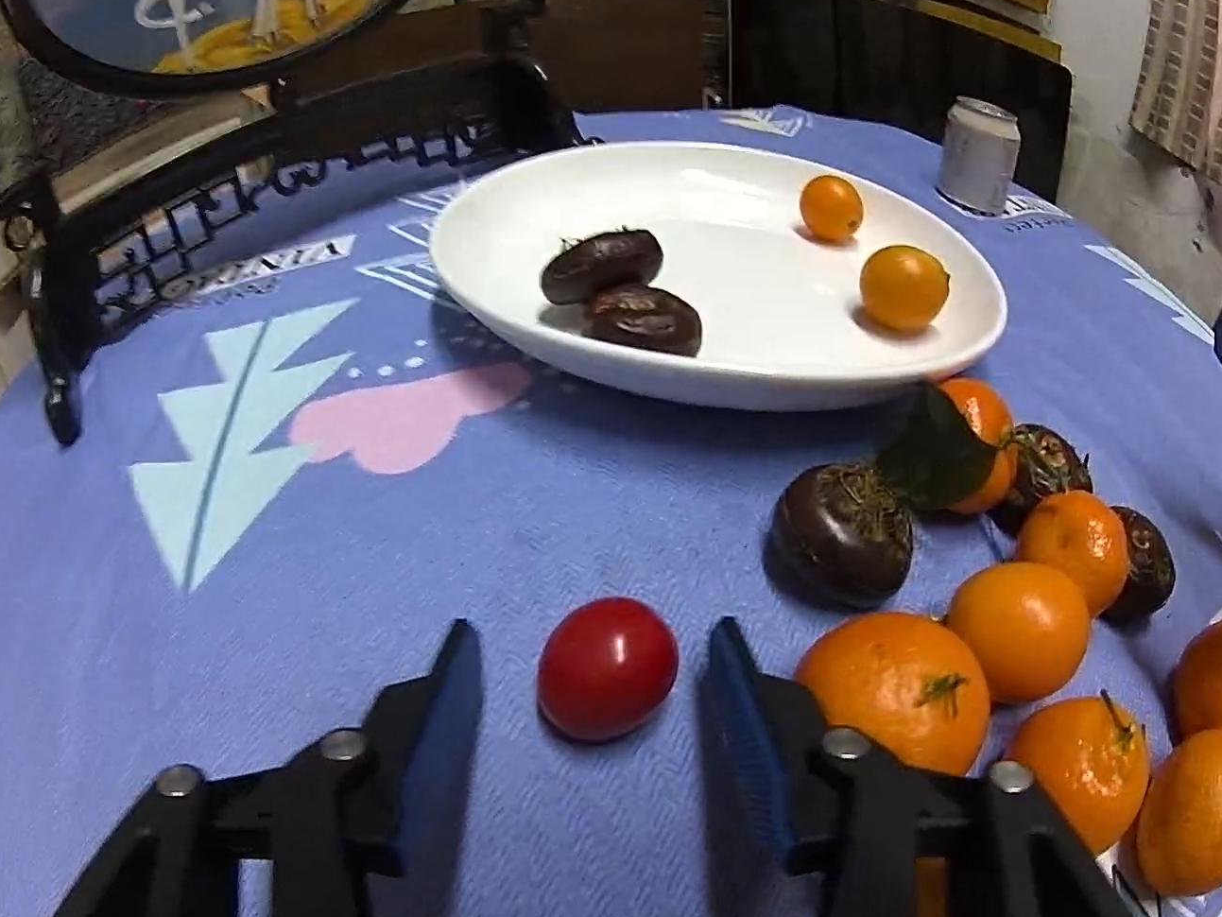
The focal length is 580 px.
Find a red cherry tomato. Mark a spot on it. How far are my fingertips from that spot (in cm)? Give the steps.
Where the fingertips would meet: at (594, 637), depth ≈ 13.1 cm
Red cherry tomato: at (609, 668), depth ≈ 11.0 cm
Ahead = object depth − fingertip depth = 11.0 − 13.1 = -2.1 cm
Right of the fingertips ≈ 0.3 cm
Down from the fingertips ≈ 0.1 cm
Distance = √(ahead² + right² + down²) = √((-2.1)² + 0.3² + 0.1²) = 2.1 cm
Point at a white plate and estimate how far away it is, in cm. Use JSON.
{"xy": [500, 196], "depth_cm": 26.9}
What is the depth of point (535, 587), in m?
0.150
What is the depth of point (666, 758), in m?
0.119
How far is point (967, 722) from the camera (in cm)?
8.6
